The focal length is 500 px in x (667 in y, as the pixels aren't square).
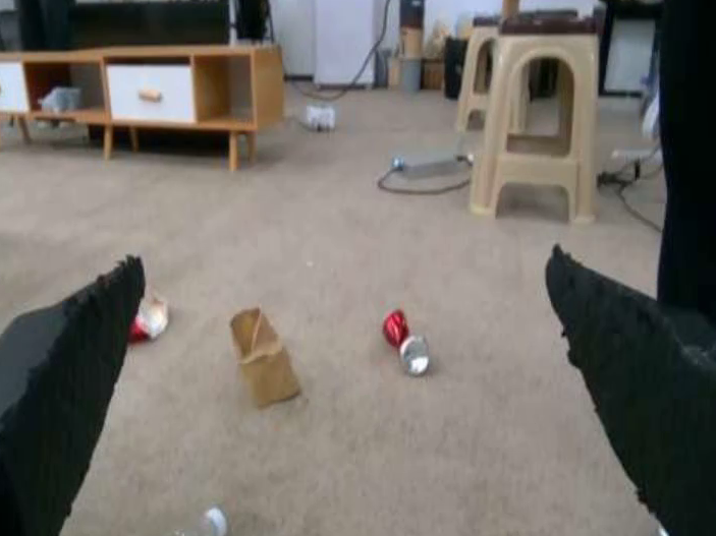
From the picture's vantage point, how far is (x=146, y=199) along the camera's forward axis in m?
1.813

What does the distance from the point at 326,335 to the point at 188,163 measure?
151.6 cm

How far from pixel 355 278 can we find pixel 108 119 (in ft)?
5.315

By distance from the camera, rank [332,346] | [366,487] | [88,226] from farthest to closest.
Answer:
[88,226] → [332,346] → [366,487]

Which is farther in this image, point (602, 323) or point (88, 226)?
point (88, 226)

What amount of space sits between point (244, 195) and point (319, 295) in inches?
31.32

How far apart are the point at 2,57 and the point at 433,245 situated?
231.1 centimetres

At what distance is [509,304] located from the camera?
46.66 inches

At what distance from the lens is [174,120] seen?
2169 mm

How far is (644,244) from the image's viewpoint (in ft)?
4.945

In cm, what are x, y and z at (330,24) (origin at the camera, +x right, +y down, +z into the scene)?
(-25.5, -163.6, 446.6)

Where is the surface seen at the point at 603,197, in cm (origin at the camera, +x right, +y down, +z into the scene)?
(87.1, -18.7, 186.9)

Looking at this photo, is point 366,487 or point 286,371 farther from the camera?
point 286,371

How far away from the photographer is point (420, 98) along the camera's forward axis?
160.75 inches

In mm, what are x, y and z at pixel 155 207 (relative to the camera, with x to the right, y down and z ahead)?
(-740, -164, 1746)

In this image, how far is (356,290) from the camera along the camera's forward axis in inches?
48.37

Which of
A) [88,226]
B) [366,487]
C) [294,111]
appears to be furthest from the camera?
[294,111]

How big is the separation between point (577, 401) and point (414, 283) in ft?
1.531

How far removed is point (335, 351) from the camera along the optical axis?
1003 millimetres

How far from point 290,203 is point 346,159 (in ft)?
2.049

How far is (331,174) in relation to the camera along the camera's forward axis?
7.010ft

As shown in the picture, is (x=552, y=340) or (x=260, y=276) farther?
(x=260, y=276)

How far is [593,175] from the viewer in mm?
1599
